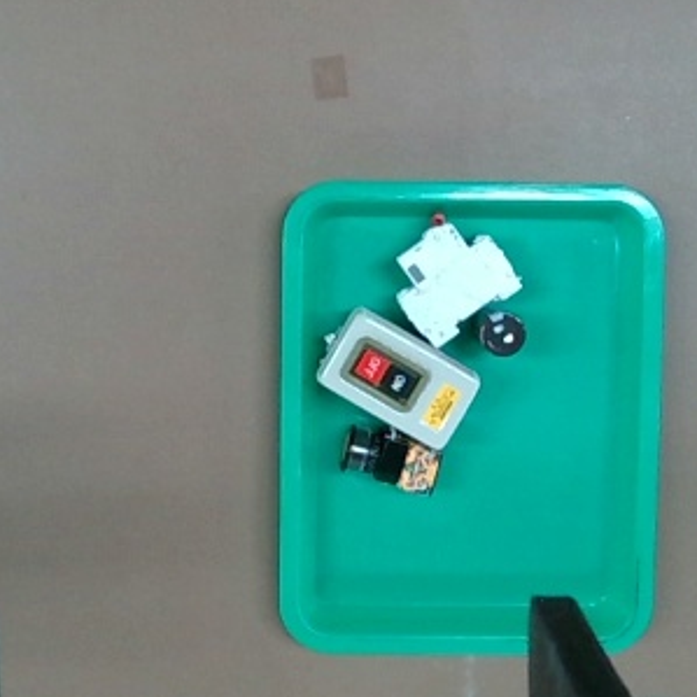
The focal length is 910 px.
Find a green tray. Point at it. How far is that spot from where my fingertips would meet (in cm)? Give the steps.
Where the fingertips would meet: pixel (267, 617), depth ≈ 16.4 cm
Green tray: pixel (541, 509), depth ≈ 65.5 cm
Ahead = object depth - fingertip depth = 65.5 - 16.4 = 49.1 cm
Right of the fingertips ≈ 16.8 cm
Down from the fingertips ≈ 10.7 cm
Straight-line distance = sqrt(ahead^2 + right^2 + down^2) = sqrt(49.1^2 + 16.8^2 + 10.7^2) = 53.0 cm
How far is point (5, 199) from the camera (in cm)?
64.6
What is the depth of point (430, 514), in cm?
65.5
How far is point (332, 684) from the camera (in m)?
0.663
